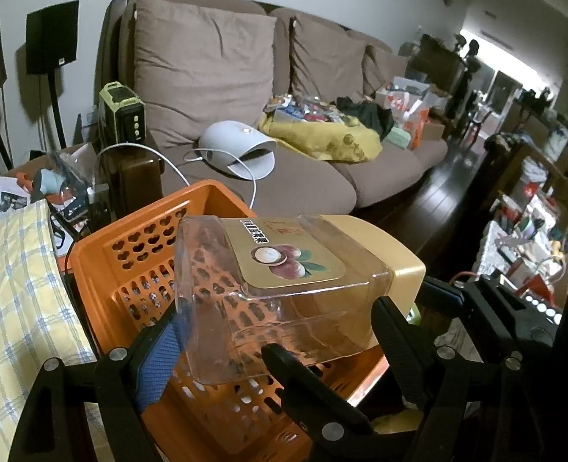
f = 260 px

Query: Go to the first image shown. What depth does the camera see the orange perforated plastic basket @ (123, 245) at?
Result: Depth: 304 mm.
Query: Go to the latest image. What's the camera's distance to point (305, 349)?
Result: I'd say 113 mm.
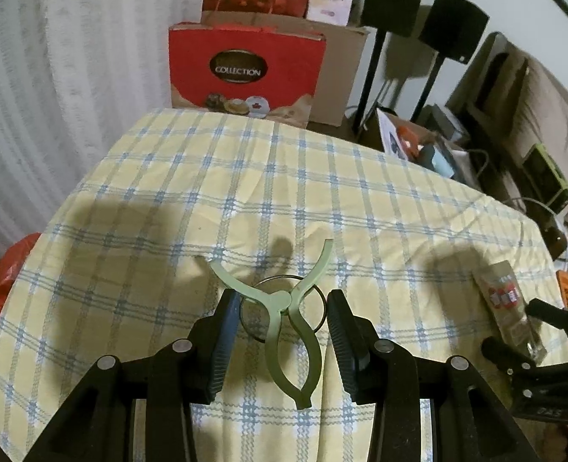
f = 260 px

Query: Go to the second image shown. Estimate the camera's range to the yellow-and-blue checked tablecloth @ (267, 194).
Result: It's roughly 206 mm from the lens.
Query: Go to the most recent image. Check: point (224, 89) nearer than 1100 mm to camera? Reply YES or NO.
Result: YES.
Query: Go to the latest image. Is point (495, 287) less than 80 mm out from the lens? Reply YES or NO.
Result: NO.
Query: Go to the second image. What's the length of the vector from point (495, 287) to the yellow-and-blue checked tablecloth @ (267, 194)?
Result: Best guess: 231 mm.
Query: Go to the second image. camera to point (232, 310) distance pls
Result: Looks like 101 mm.
